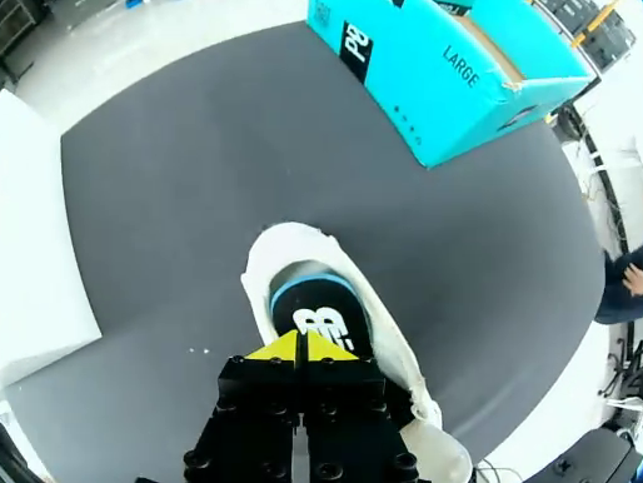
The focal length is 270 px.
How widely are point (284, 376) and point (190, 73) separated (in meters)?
0.356

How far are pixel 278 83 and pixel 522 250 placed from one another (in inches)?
14.82

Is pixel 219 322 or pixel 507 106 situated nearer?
pixel 507 106

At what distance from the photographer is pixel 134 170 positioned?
23.3 centimetres

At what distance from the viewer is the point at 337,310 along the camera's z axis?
0.506 ft

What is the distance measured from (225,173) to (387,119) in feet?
0.630

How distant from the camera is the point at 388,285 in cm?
24.8

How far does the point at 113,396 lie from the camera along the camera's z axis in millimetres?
189

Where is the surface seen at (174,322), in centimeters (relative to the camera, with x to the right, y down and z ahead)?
(-13.9, 7.8, 21.6)

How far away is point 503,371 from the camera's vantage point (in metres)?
0.250

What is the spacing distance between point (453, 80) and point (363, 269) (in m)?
0.189

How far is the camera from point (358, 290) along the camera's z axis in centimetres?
15.6

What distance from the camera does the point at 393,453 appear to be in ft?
0.161

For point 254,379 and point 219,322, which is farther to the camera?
point 219,322

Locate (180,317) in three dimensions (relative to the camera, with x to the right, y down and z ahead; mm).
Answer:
(-132, 73, 218)

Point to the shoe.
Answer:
(389,357)

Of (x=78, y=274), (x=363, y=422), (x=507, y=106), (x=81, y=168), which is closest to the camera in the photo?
(x=363, y=422)

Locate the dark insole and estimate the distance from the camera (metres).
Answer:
(313, 308), 0.153 metres

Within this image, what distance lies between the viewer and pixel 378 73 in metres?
0.246
